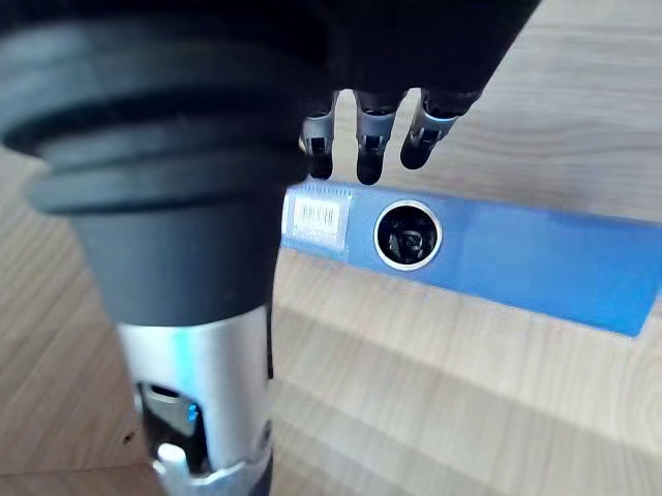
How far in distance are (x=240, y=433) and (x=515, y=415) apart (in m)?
0.278

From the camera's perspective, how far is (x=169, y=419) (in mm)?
62

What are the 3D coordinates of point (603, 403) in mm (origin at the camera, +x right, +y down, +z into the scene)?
(218, 111, 237)

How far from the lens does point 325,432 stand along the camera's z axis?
314 millimetres

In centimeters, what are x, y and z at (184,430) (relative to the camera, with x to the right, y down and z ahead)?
(-2.7, 3.4, 6.2)

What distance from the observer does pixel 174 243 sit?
0.172ft

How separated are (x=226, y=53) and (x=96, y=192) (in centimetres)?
2.9

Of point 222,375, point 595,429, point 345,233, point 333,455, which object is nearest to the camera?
point 222,375

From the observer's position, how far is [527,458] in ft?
0.810

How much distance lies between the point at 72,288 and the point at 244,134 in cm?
34.0

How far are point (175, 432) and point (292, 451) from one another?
0.305 metres

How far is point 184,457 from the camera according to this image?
0.064m

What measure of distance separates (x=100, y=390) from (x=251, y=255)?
38.3cm

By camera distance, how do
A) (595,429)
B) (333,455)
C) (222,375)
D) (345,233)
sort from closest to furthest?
(222,375) < (345,233) < (595,429) < (333,455)

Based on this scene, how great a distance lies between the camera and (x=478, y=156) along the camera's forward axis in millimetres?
254

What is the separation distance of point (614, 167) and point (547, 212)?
0.446ft

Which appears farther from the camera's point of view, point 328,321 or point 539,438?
point 328,321

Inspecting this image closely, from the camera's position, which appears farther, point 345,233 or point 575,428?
point 575,428

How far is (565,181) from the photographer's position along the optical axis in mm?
242

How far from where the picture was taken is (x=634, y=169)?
0.212m

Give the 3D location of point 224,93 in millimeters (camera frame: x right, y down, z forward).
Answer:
(-14, -24, 46)

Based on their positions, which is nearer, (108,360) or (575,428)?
(575,428)

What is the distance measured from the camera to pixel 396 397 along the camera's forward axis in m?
0.297
